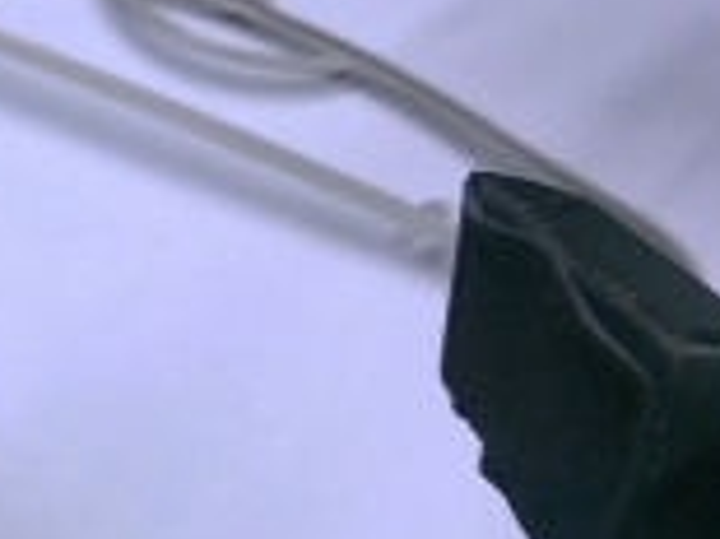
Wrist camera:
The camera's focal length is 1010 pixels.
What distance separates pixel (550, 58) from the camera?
In this image, the depth of pixel (550, 58) is roughly 49.8 centimetres.
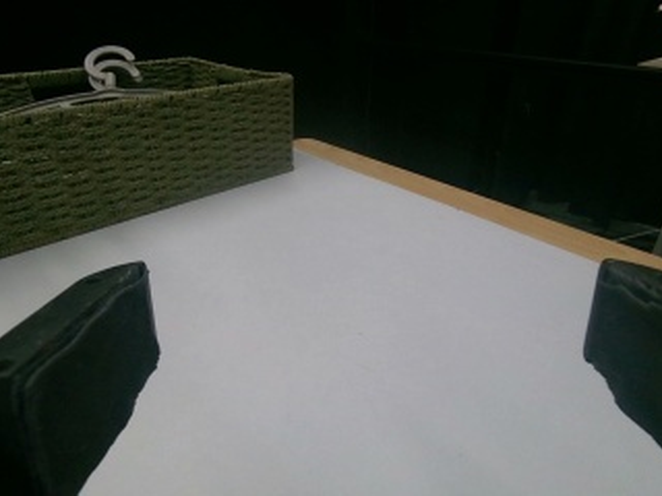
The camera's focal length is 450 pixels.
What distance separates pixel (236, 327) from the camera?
In this image, the depth of pixel (236, 327) is roughly 32.2 centimetres.
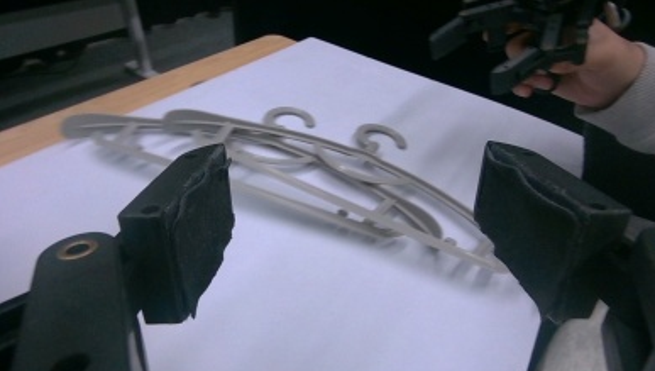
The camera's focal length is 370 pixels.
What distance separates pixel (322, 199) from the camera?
In this image, the depth of pixel (322, 199) is roughly 35.8 centimetres.
